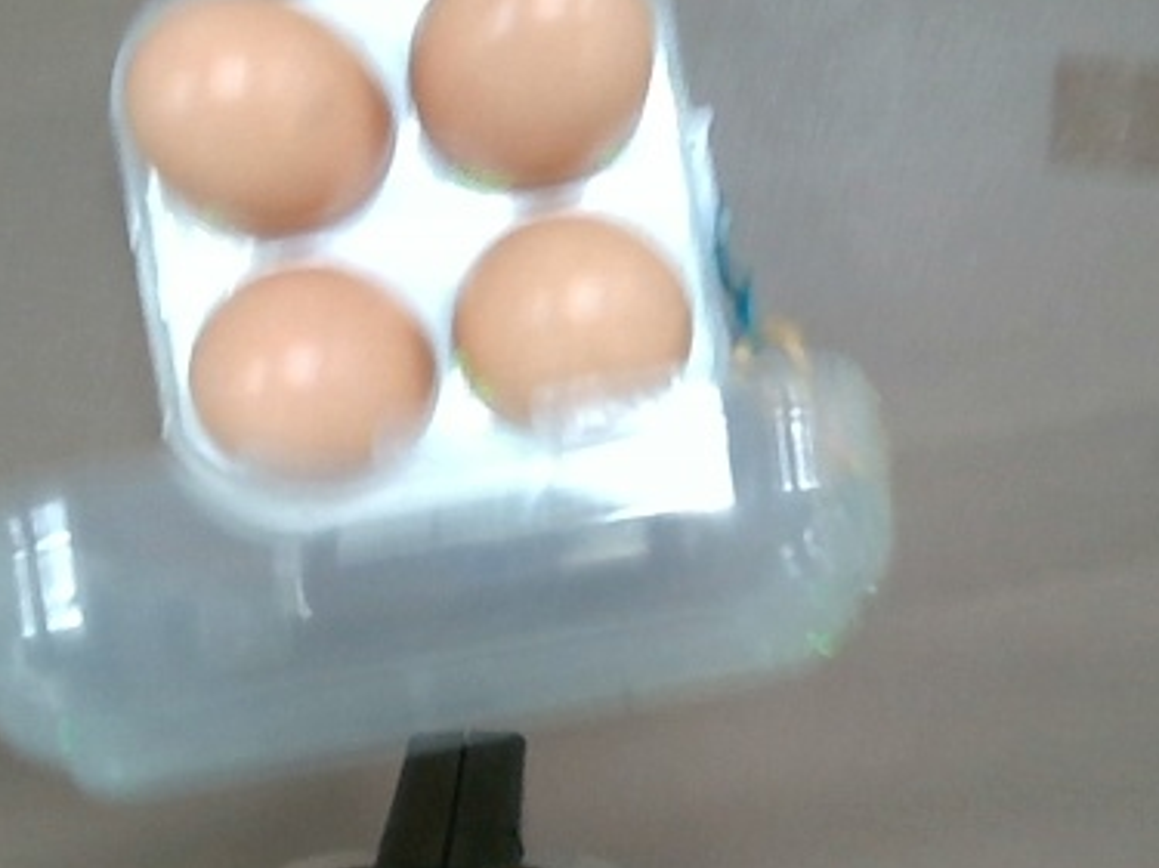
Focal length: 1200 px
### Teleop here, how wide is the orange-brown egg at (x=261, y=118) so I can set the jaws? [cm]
~4 cm

